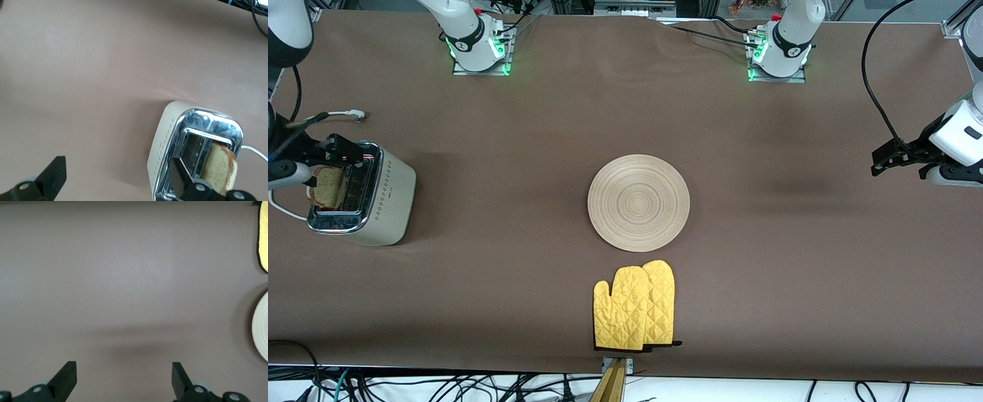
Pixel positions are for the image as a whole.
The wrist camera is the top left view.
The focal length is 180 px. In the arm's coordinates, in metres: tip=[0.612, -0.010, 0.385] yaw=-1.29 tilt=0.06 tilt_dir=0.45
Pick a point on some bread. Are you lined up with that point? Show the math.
Bread: pixel (218, 167)
Going straight down, the gripper lands at: (128, 109)
Error right in the picture ≈ 0.186 m
Error up in the picture ≈ -0.094 m
Picture right, in the arm's axes = (cos(yaw), sin(yaw)) = (cos(-1.29), sin(-1.29)) = (0.277, -0.961)
Picture up, in the arm's axes = (-sin(yaw), cos(yaw)) = (0.961, 0.277)
Move = error right · picture right + error up · picture up = 0.186 · (0.277, -0.961) + (-0.094) · (0.961, 0.277) = (-0.039, -0.205) m
Goal = tip + move = (0.612, -0.010) + (-0.039, -0.205) = (0.573, -0.215) m
Distance to move = √((-0.039)² + (-0.205)²) = 0.209 m
Lined up (within 0.02 m)? 0.209 ≥ 0.02, so no
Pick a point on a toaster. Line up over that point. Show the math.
Toaster: pixel (168, 146)
Going straight down, the gripper lands at: (128, 109)
Error right in the picture ≈ 0.087 m
Error up in the picture ≈ -0.058 m
Picture right, in the arm's axes = (cos(yaw), sin(yaw)) = (cos(-1.29), sin(-1.29)) = (0.277, -0.961)
Picture up, in the arm's axes = (-sin(yaw), cos(yaw)) = (0.961, 0.277)
Move = error right · picture right + error up · picture up = 0.087 · (0.277, -0.961) + (-0.058) · (0.961, 0.277) = (-0.032, -0.100) m
Goal = tip + move = (0.612, -0.010) + (-0.032, -0.100) = (0.580, -0.110) m
Distance to move = √((-0.032)² + (-0.100)²) = 0.105 m
Already lined up (within 0.02 m)? 0.105 ≥ 0.02, so no
